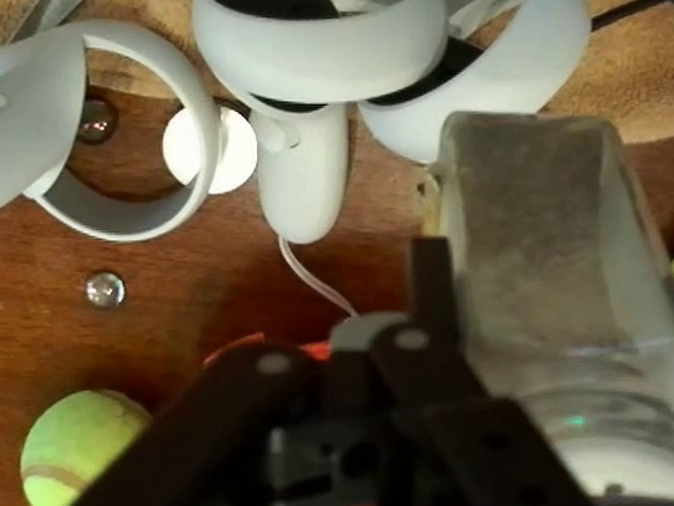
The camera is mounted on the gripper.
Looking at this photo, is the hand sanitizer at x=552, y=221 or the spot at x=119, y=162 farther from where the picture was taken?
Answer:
spot at x=119, y=162
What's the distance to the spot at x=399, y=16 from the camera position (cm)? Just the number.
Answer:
30.5
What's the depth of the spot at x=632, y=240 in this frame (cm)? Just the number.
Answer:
16.0
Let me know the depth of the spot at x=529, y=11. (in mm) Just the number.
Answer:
304
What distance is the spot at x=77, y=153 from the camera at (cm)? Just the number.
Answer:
41.6
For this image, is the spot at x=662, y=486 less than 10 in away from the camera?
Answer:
Yes.
